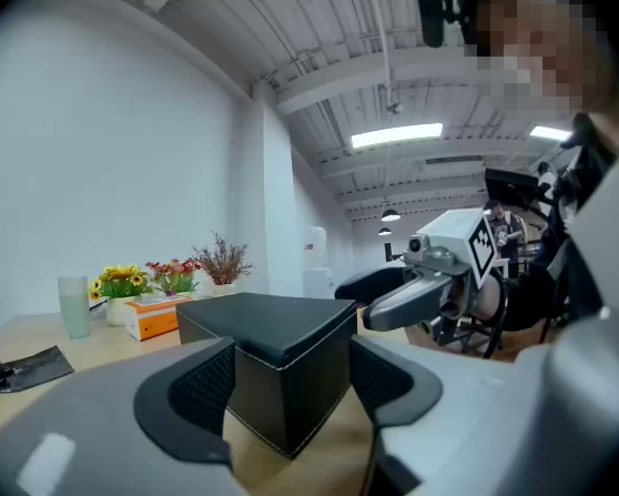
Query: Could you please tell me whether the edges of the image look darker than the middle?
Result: Yes, the corners of the image fade to dark, especially at the upper left.
Query: Depth estimate for the spot at pixel (262, 267), please.
Result: 4 ft
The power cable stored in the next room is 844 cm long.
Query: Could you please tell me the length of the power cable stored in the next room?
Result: The power cable stored in the next room is 844 cm long.
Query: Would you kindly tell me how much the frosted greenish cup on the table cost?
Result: I'm sorry, but the cup's price can't be told from the photo.
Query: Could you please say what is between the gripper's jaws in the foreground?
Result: A dark box with pale stitching along its edges is between the gripper's jaws.
Query: Which one is closer to the lens, the spot at pixel (326, 118) or the box near (272, 360), in this image?
Result: the box near (272, 360)
